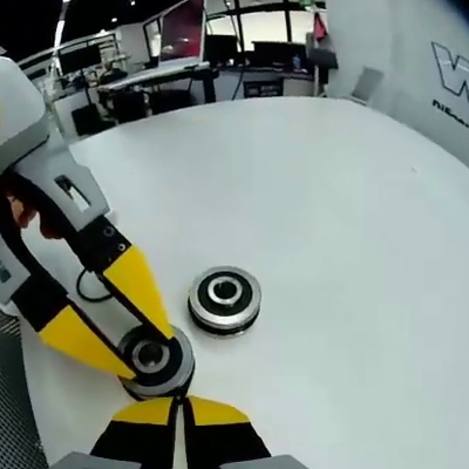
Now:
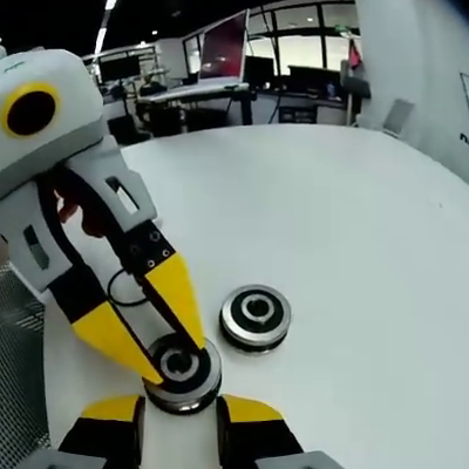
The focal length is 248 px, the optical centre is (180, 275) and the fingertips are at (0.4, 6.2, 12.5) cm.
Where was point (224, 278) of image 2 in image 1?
[190, 262]
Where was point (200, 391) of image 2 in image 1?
[174, 381]
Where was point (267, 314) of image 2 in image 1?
[235, 296]
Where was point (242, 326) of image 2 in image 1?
[210, 310]
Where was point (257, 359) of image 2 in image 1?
[230, 342]
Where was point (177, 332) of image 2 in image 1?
[144, 324]
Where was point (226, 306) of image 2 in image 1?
[193, 291]
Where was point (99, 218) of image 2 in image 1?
[53, 220]
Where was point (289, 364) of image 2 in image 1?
[259, 347]
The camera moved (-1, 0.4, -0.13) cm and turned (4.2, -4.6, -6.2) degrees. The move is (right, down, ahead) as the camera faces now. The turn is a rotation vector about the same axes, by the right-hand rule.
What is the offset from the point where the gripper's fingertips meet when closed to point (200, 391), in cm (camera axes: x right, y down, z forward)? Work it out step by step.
In image 1: (174, 381)
Lens distortion: too large to triangulate
Depth: about 11.2 cm
Right of the camera: about 0.9 cm
Down from the camera: about 5.7 cm
From the fingertips = (right, down, depth) - fingertips = (0.9, 5.7, 11.2) - (0.4, 6.2, 12.5) = (0.5, -0.5, -1.3) cm
Between the fingers? yes
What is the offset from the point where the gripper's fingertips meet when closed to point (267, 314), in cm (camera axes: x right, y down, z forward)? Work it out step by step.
In image 1: (235, 296)
Lens distortion: too large to triangulate
Depth: about 13.4 cm
Right of the camera: about 5.0 cm
Down from the camera: about 2.2 cm
From the fingertips = (right, down, depth) - fingertips = (5.0, 2.2, 13.4) - (0.4, 6.2, 12.5) = (4.6, -4.0, 0.9) cm
Between the fingers? no
